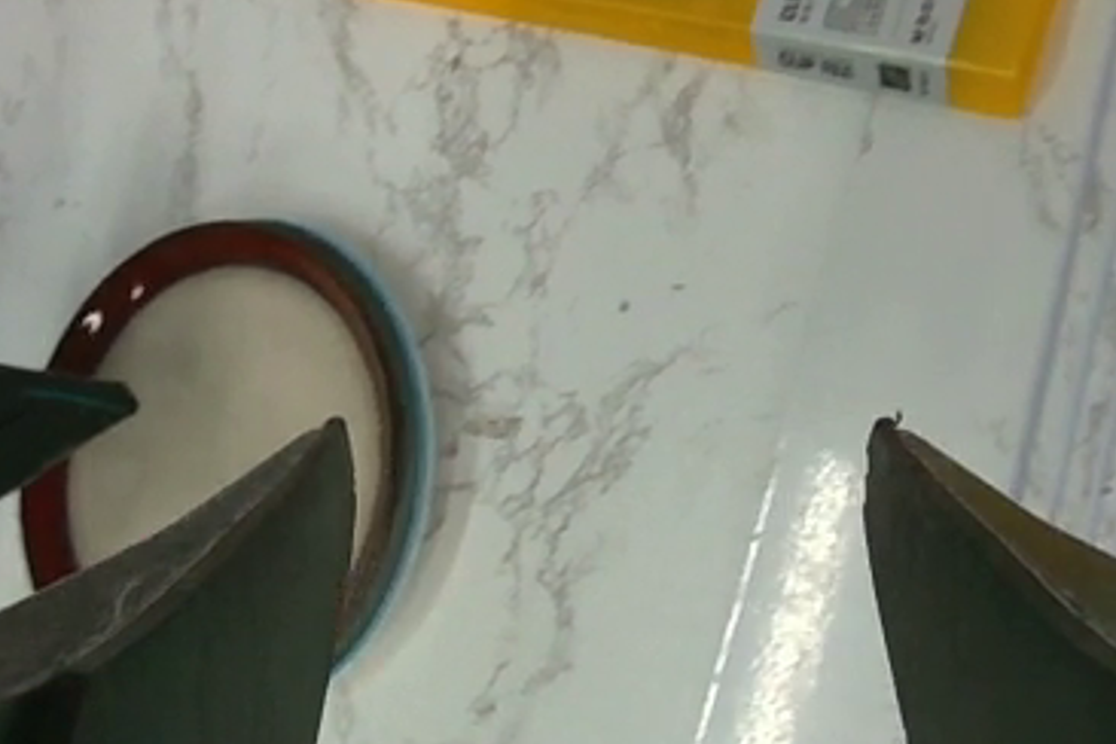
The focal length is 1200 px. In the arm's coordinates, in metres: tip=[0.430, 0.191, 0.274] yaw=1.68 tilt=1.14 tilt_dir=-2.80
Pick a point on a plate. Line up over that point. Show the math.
Plate: at (251, 333)
Spot straight below the gripper: (976, 520)
Offset right in the picture ≈ -0.300 m
Offset up in the picture ≈ 0.085 m
Picture right, in the arm's axes = (cos(yaw), sin(yaw)) = (cos(1.68), sin(1.68)) = (-0.109, 0.994)
Picture up, in the arm's axes = (-sin(yaw), cos(yaw)) = (-0.994, -0.109)
Move = offset right × picture right + offset up × picture up = -0.300 × (-0.109, 0.994) + 0.085 × (-0.994, -0.109) = (-0.052, -0.307) m
New position = tip + move = (0.430, 0.191) + (-0.052, -0.307) = (0.378, -0.116) m
Length of the move = √((-0.052)² + (-0.307)²) = 0.311 m
Lined up before moving (within 0.02 m)? 0.311 ≥ 0.02, so no
